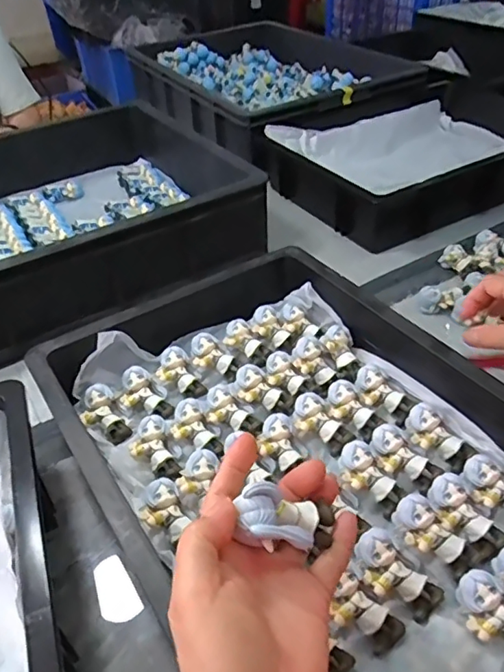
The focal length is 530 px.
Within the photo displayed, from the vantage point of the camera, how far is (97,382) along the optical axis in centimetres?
51.3

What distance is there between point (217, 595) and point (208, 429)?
25.4 centimetres

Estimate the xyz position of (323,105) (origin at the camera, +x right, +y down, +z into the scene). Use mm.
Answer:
(119, -384, 897)

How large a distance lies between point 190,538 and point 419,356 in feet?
1.064

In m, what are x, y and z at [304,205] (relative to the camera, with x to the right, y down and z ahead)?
(0.083, -0.208, 0.851)

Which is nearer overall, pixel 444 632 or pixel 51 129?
pixel 444 632

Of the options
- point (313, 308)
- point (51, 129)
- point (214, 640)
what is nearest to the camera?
point (214, 640)

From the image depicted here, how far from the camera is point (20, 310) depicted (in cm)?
58.8

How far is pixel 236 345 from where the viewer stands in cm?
54.3

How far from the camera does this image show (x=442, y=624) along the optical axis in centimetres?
33.7

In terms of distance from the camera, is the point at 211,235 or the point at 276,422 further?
the point at 211,235

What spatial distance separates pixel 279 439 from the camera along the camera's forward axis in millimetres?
444

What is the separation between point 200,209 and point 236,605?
1.686 feet

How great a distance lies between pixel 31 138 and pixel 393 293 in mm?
648

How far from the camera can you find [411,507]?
380mm

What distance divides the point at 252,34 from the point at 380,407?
1.052 m

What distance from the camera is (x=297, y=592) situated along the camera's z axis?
258 millimetres

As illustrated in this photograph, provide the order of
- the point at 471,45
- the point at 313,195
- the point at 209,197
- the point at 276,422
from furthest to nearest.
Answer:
the point at 471,45 → the point at 313,195 → the point at 209,197 → the point at 276,422

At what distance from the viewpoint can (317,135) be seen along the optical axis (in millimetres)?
893

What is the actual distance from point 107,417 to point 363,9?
7.112ft

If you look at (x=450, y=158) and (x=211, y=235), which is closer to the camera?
(x=211, y=235)

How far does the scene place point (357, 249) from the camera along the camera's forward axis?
0.759 metres

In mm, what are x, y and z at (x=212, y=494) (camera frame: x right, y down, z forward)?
(-22, 87, 286)
